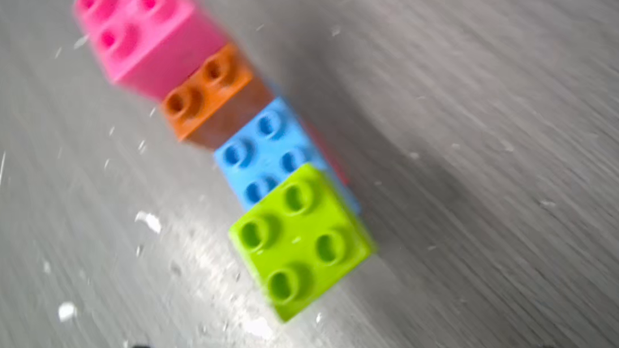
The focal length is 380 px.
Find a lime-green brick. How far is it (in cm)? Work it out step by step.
Location: (302, 240)
Edges: (255, 274), (345, 203)
Span in pixels = sqrt((345 - 255)^2 + (274 - 203)^2) = 115 px
Real span ≈ 3.1 cm
Depth = focal length * real span / span in pixels = 380 * 3.1 / 115 = 10.2 cm
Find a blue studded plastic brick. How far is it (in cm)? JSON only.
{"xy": [272, 146], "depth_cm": 13.5}
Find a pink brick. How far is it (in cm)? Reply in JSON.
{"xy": [151, 33], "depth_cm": 11.0}
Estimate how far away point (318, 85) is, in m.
0.182
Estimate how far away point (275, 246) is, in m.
0.107
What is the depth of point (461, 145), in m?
0.161
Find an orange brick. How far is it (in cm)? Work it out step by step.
Location: (223, 94)
Edges: (176, 134), (252, 68)
Span in pixels = sqrt((252 - 176)^2 + (134 - 68)^2) = 101 px
Real span ≈ 3.3 cm
Depth = focal length * real span / span in pixels = 380 * 3.3 / 101 = 12.4 cm
